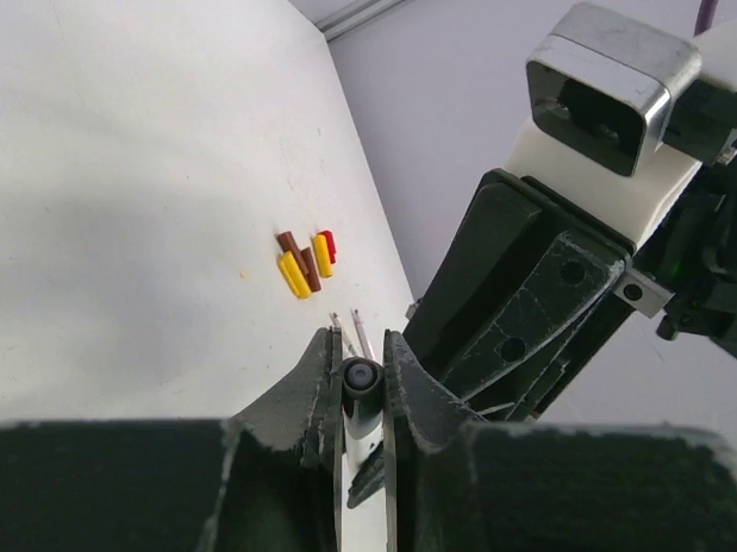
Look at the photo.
Could you estimate how far the point at (289, 121) is from the camera in cm? Round it. Leave out the unit.
51
From the camera, how far is the point at (468, 50) in cm? Round it. Leave out the unit.
71
what depth is the point at (645, 333) at
(in cm) Round it. Leave out the unit.
65
